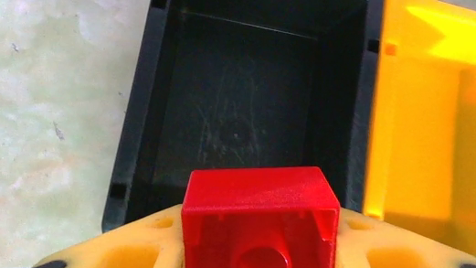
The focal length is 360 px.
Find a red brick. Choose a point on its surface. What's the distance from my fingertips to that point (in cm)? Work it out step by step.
Where the fingertips would meet: at (260, 203), depth ≈ 9.5 cm
Red brick: at (260, 237), depth ≈ 7.2 cm
Forward = object depth − fingertip depth = 7.2 − 9.5 = -2.3 cm
Right of the fingertips ≈ 0.0 cm
Down from the fingertips ≈ -0.1 cm
Straight-line distance = √(forward² + right² + down²) = √((-2.3)² + 0.0² + (-0.1)²) = 2.3 cm
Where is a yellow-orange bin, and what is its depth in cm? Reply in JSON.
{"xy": [457, 128], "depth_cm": 27.6}
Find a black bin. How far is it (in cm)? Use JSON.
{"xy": [141, 101], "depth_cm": 16.6}
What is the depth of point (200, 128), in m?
0.243
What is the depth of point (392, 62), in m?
0.190
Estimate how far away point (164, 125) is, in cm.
23.8
